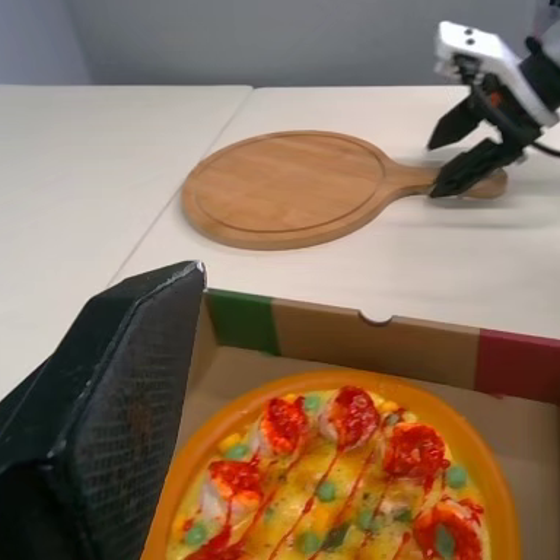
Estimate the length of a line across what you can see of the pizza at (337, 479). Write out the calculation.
Actual size ≈ 13.4 cm
Edges: (193, 479), (471, 479)
Size in pixels = 471 - 193 = 278 px
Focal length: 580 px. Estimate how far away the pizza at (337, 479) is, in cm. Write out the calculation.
Distance = focal length × actual size / size in pixels = 580 × 13.4 / 278 = 28.0 cm
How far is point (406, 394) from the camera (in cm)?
31.1
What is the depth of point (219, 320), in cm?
35.7
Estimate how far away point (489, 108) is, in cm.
44.1
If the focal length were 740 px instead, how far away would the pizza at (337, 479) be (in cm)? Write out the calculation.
Distance = focal length × actual size / size in pixels = 740 × 13.4 / 278 = 35.7 cm
